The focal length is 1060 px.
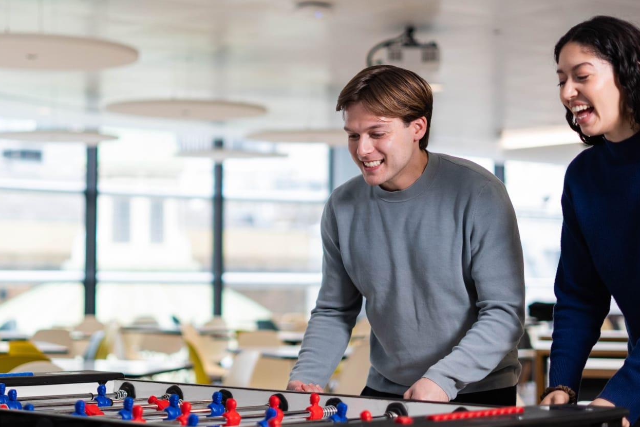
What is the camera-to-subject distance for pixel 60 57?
6987mm

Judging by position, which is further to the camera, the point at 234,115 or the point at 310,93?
the point at 310,93

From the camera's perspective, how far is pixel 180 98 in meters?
10.3

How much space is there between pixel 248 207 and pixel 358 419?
574 inches

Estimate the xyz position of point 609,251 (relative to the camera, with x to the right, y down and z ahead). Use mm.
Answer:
(693, 91, 2596)

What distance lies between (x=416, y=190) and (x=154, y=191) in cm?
1321

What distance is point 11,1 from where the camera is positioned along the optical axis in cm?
783

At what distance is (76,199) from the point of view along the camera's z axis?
49.3ft

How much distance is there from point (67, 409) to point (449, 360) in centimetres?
97

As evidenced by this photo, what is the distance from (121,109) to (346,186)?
22.9 ft

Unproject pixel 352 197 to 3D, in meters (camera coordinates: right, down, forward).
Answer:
(0.09, -0.05, 3.09)

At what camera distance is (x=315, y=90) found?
38.5 feet

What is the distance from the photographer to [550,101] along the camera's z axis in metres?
12.3

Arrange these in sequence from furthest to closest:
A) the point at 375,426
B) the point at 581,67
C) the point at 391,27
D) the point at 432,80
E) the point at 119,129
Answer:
the point at 119,129 > the point at 432,80 > the point at 391,27 > the point at 581,67 > the point at 375,426

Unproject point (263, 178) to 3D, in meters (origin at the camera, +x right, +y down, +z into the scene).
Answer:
(-0.91, -0.57, 17.11)

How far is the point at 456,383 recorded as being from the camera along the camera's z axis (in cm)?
274

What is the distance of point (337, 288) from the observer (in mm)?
3169

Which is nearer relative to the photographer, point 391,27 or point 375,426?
point 375,426

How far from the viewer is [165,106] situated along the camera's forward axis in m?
9.51

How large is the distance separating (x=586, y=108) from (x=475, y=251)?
1.73 ft

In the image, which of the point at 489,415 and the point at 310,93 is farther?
the point at 310,93

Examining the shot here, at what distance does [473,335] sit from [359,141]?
592 mm

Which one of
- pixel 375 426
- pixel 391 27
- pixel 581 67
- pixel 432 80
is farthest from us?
pixel 432 80
